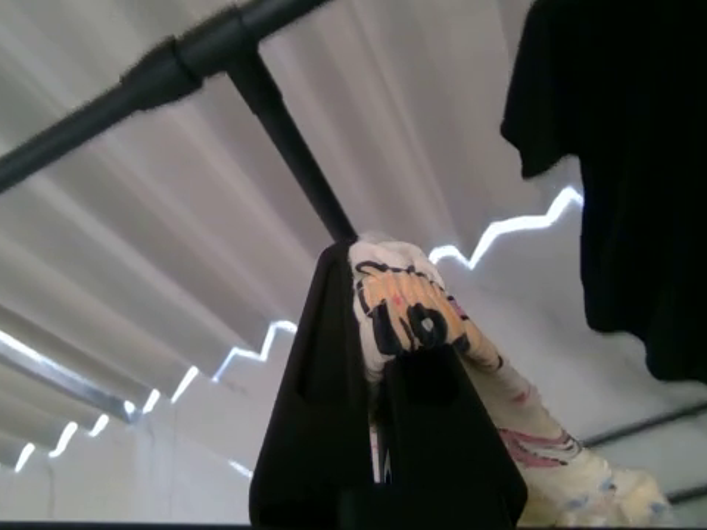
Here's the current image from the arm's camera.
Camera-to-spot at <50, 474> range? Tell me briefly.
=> About 62.9 inches.
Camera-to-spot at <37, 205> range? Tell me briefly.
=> About 38.5 inches.
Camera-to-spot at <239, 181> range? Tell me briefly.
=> About 43.0 inches.
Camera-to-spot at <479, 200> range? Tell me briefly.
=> About 52.6 inches.
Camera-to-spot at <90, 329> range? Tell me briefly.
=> About 51.2 inches.
